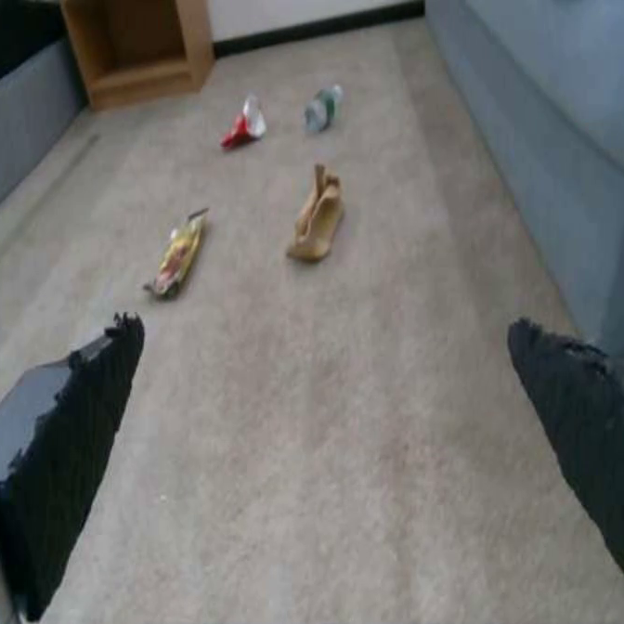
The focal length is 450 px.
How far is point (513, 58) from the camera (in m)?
0.687
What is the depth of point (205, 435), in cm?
56.9
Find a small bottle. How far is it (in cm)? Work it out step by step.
Pixel: (320, 112)
Opposite edges: (309, 131), (336, 85)
Size in pixels = sqrt((336 - 309)**2 + (131 - 85)**2) = 53 px
Physical size ~ 14.0 cm
Depth = focal length * physical size / size in pixels = 450 * 14.0 / 53 = 118.9 cm
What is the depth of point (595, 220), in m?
0.502
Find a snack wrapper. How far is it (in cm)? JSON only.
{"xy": [185, 242], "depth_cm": 86.3}
